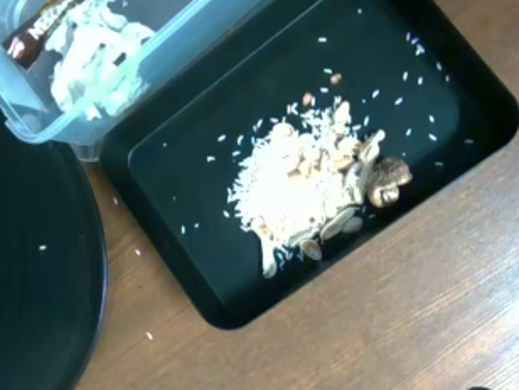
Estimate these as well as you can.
Roughly how long would you say the black tray at (356, 4) is? Tell me briefly.

The length of the black tray at (356, 4) is about 277 millimetres.

Let's figure out how wide the black tray at (356, 4) is. Tell me briefly.

The black tray at (356, 4) measures 194 millimetres across.

